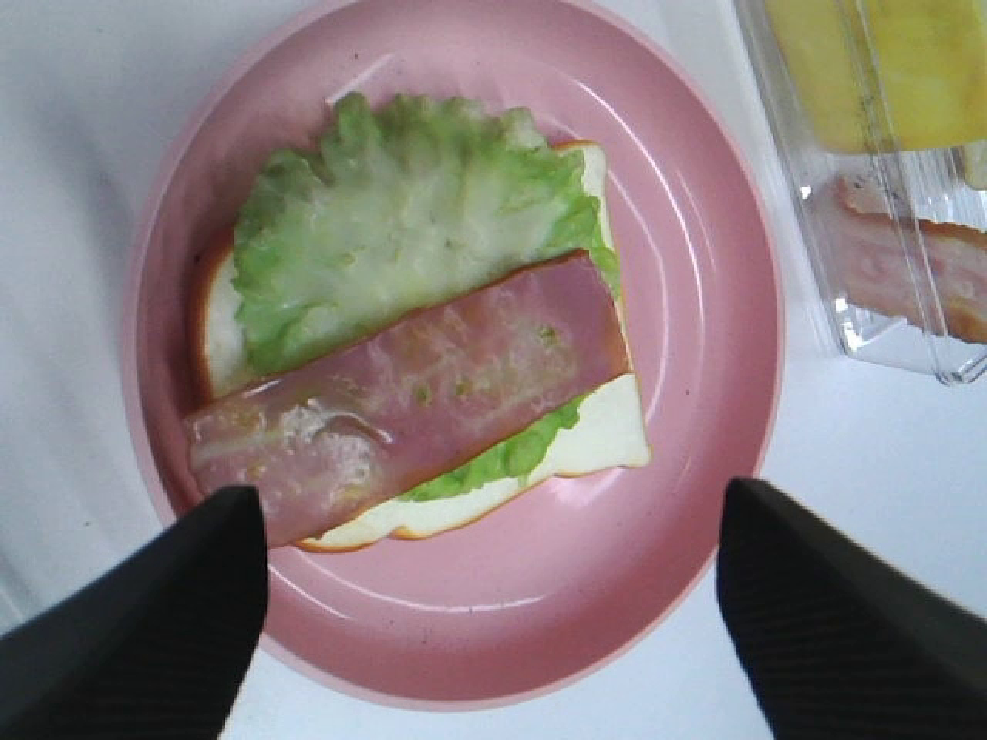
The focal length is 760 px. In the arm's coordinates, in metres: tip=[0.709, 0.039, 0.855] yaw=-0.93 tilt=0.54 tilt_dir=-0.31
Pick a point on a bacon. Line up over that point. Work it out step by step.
Bacon: pixel (407, 395)
Where the gripper would land: (337, 439)
Gap right in the picture ≈ 0.019 m
Gap up in the picture ≈ 0.011 m
Picture right, in the arm's axes = (cos(yaw), sin(yaw)) = (cos(-0.93), sin(-0.93)) = (0.598, -0.802)
Picture up, in the arm's axes = (-sin(yaw), cos(yaw)) = (0.802, 0.598)
Move = gap right * picture right + gap up * picture up = 0.019 * (0.598, -0.802) + 0.011 * (0.802, 0.598) = (0.020, -0.009) m
Goal = tip + move = (0.709, 0.039) + (0.020, -0.009) = (0.729, 0.030) m
Length of the move = sqrt(0.020^2 + (-0.009)^2) = 0.022 m
Lined up already (within 0.02 m)? 0.022 >= 0.02, so no
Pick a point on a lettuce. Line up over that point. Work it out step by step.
Lettuce: pixel (394, 216)
Where the gripper would land: (337, 439)
Gap right in the picture ≈ 0.016 m
Gap up in the picture ≈ 0.059 m
Picture right, in the arm's axes = (cos(yaw), sin(yaw)) = (cos(-0.93), sin(-0.93)) = (0.598, -0.802)
Picture up, in the arm's axes = (-sin(yaw), cos(yaw)) = (0.802, 0.598)
Move = gap right * picture right + gap up * picture up = 0.016 * (0.598, -0.802) + 0.059 * (0.802, 0.598) = (0.057, 0.022) m
Goal = tip + move = (0.709, 0.039) + (0.057, 0.022) = (0.766, 0.061) m
Length of the move = sqrt(0.057^2 + 0.022^2) = 0.061 m
Lined up already (within 0.02 m)? 0.061 >= 0.02, so no
